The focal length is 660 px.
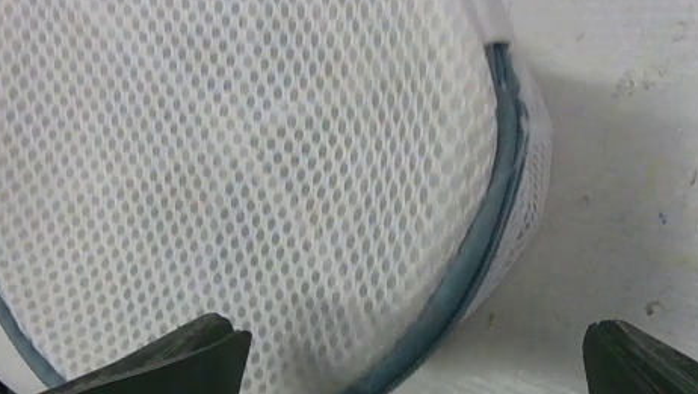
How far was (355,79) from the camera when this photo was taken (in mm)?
154

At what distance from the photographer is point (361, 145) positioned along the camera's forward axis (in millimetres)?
152

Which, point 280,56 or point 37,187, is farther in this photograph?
point 37,187

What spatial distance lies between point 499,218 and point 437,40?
41 mm

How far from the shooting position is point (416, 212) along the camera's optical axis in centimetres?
14.4

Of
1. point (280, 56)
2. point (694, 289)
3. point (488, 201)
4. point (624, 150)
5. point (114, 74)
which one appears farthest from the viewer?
point (624, 150)

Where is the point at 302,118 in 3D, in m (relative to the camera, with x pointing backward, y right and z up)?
(-0.160, -0.010, 0.018)

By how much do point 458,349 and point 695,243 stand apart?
9.8 cm

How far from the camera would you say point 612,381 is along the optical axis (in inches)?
4.83

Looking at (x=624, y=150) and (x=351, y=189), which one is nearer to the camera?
(x=351, y=189)

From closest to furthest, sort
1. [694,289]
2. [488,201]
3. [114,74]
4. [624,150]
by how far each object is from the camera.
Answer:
[488,201] → [114,74] → [694,289] → [624,150]

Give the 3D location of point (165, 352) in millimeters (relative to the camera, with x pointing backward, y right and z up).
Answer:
(-118, -32, -28)

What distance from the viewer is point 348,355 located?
151 mm

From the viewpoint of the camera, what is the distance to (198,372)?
0.405 feet

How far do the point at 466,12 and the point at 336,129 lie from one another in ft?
0.13

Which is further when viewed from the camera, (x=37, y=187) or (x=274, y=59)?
(x=37, y=187)

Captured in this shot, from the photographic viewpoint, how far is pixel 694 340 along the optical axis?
20.0 centimetres

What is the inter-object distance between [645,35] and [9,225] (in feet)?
0.71

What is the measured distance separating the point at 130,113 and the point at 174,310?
53 mm

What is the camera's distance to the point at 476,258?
140 millimetres

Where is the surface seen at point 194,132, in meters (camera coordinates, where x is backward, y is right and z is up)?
(-0.173, -0.038, 0.016)

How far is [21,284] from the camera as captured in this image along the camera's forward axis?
19.3 cm

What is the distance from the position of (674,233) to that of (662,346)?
0.11 meters
